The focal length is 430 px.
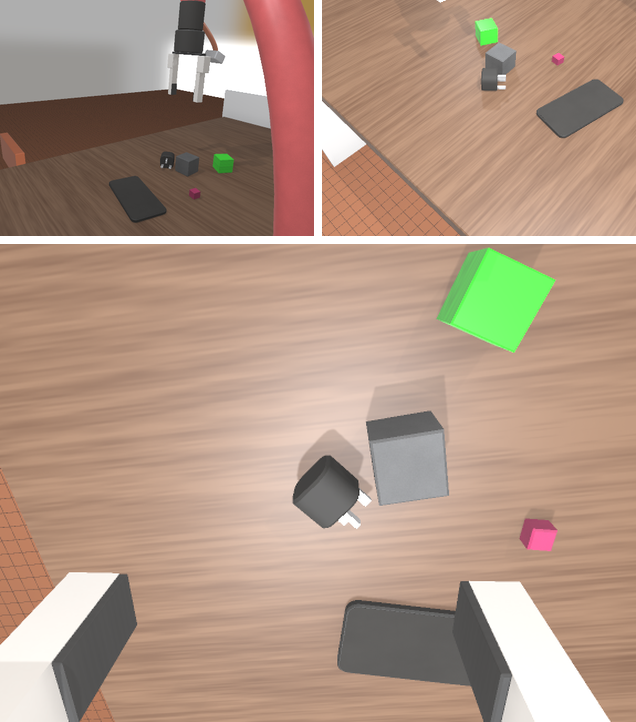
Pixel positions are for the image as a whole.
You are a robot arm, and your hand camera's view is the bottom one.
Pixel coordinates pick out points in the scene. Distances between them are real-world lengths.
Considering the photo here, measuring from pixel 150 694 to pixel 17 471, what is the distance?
0.24 metres

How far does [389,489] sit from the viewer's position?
27.0 cm

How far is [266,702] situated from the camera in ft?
1.37

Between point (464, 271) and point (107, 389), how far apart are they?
0.791 ft

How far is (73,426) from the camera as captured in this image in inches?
12.20

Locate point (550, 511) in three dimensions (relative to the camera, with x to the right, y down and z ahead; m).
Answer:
(0.172, 0.020, 0.319)

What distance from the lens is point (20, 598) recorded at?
128.3cm

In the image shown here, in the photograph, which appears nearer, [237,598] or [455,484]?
[455,484]

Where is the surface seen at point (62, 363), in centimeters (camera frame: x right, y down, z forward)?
(-17.1, -7.9, 29.2)

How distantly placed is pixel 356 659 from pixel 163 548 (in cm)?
18.7

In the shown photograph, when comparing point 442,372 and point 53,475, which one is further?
point 53,475

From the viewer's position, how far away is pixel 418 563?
344mm

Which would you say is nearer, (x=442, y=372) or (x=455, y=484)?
(x=442, y=372)

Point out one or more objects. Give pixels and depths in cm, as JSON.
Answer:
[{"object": "phone", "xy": [401, 642], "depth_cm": 36.8}, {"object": "plug", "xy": [329, 494], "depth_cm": 28.0}, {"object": "cube", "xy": [408, 458], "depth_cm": 26.1}, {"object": "block", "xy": [537, 534], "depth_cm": 30.8}]

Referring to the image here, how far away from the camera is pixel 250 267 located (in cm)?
26.1

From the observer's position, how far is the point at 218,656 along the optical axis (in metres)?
0.40

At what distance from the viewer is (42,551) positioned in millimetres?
356

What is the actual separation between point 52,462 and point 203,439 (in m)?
0.12
